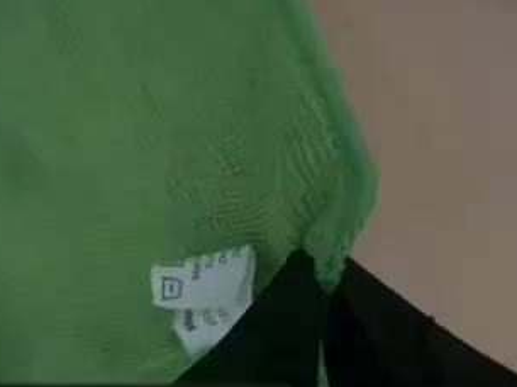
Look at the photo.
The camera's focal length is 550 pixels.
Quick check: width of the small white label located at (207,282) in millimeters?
12mm
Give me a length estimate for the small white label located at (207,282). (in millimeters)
24mm
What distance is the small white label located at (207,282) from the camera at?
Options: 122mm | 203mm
122mm
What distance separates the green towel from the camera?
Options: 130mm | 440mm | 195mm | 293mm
130mm
